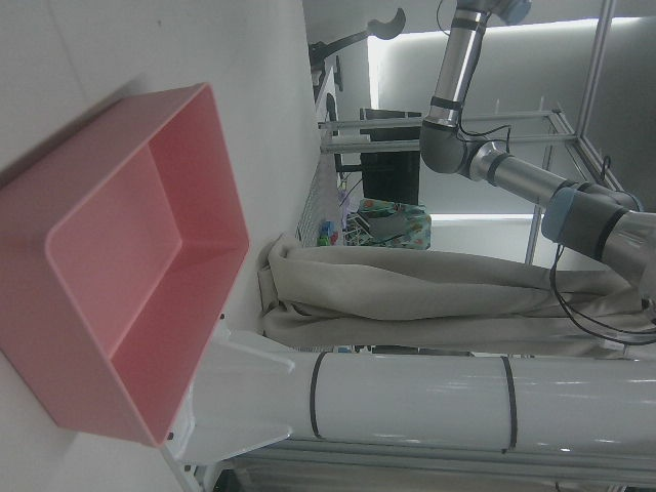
Seen from the camera, pixel column 258, row 135 lies at a depth of 105cm.
From the camera, pixel column 525, row 188 is more distant than pixel column 429, row 472 by 40cm.
The 3D distance between pixel column 525, row 188 and pixel column 208, row 317 comes to 90cm.
The image puts pixel column 271, row 301 at a depth of 106cm.
